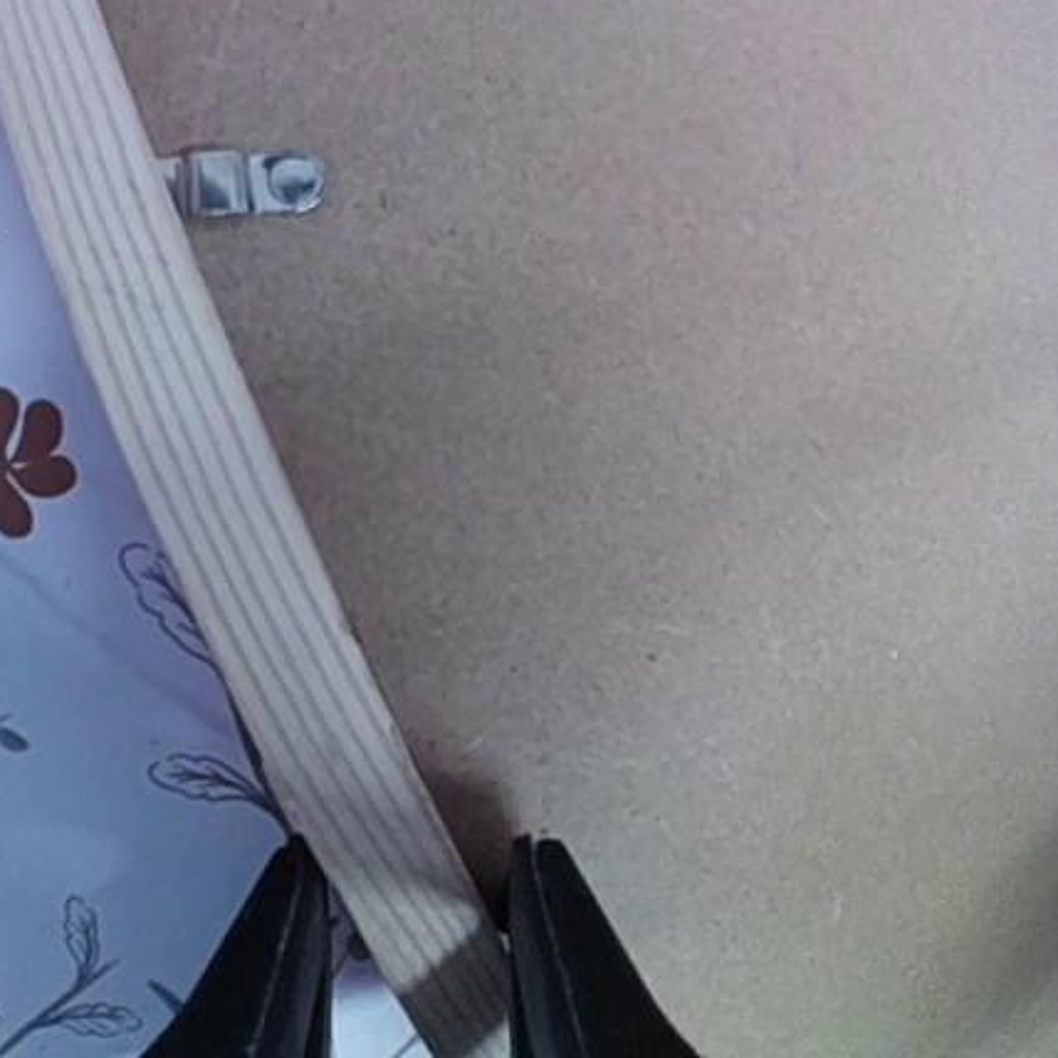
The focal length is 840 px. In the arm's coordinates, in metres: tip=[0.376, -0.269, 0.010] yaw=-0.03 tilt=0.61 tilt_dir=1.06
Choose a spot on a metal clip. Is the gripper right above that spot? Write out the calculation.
Metal clip: at (216, 181)
Where the gripper would land: (417, 879)
Error right in the image: about -0.025 m
Error up in the image: about 0.085 m
Image right, in the arm's axes = (cos(yaw), sin(yaw)) = (cos(-0.03), sin(-0.03)) = (1.000, -0.030)
Image up, in the arm's axes = (-sin(yaw), cos(yaw)) = (0.030, 1.000)
Move = error right * image right + error up * image up = -0.025 * (1.000, -0.030) + 0.085 * (0.030, 1.000) = (-0.022, 0.086) m
New position = tip + move = (0.376, -0.269) + (-0.022, 0.086) = (0.354, -0.183) m
Length of the move = sqrt((-0.022)^2 + 0.086^2) = 0.089 m
Lined up (within 0.02 m)? 0.089 >= 0.02, so no
